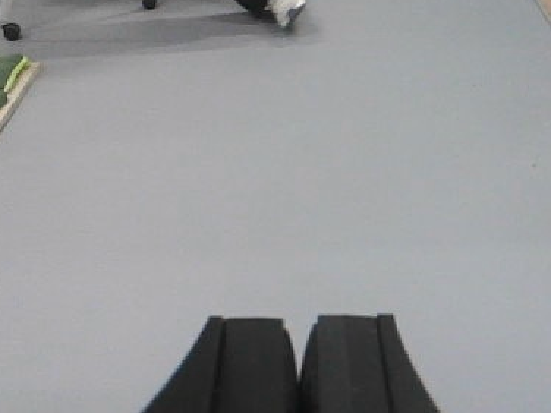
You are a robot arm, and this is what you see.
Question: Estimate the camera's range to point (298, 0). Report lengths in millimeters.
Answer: Maybe 2196 mm.

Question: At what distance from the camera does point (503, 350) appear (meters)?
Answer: 1.193 m from the camera.

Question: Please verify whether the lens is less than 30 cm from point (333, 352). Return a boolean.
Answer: true

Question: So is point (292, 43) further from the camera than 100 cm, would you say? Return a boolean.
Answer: true

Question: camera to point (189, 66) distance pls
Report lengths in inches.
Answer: Approximately 84.6 in.

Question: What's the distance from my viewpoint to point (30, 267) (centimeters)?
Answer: That's 149.4 cm.

